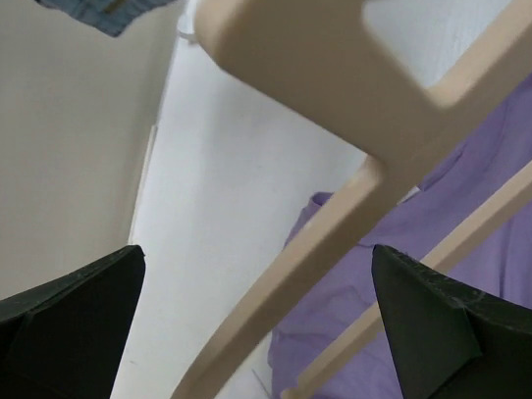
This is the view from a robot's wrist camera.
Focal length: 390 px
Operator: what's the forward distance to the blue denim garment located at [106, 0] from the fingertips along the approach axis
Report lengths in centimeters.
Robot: For the fingertips to be even with the blue denim garment located at [106, 0], the arm must advance 23.0 cm.
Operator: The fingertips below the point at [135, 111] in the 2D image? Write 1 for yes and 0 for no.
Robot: 1.
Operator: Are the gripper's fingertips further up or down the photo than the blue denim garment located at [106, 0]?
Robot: The gripper's fingertips are further down in the photo.
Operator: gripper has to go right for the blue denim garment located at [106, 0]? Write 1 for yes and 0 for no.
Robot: 0
